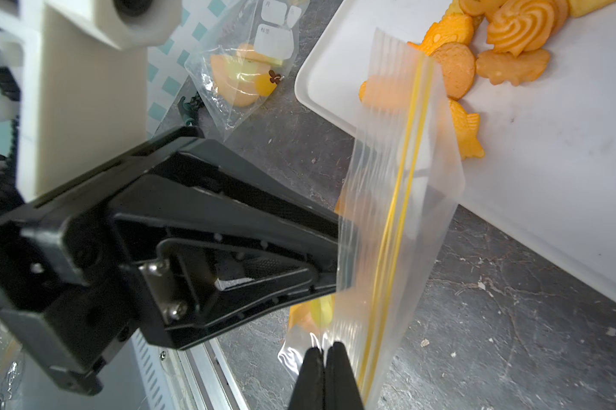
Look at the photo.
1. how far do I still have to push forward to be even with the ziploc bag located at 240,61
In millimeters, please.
Still 295 mm.
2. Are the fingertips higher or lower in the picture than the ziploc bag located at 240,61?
The fingertips are lower in the picture.
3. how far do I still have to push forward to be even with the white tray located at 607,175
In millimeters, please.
Still 103 mm.
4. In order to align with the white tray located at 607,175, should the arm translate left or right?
I'm going with right.
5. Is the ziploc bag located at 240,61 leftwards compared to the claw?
yes
